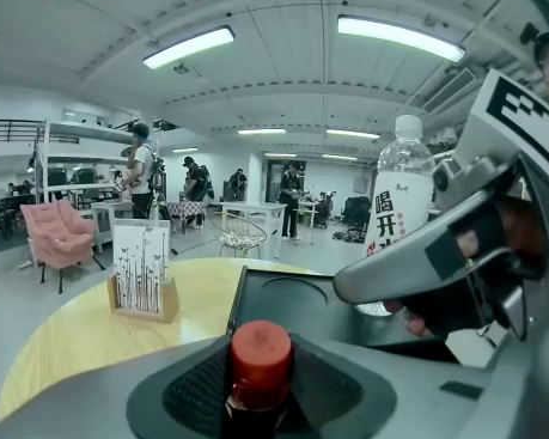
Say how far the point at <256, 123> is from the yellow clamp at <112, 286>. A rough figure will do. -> I can't see the yellow clamp here.
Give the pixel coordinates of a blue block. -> This photo doesn't show any blue block.
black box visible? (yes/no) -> Yes.
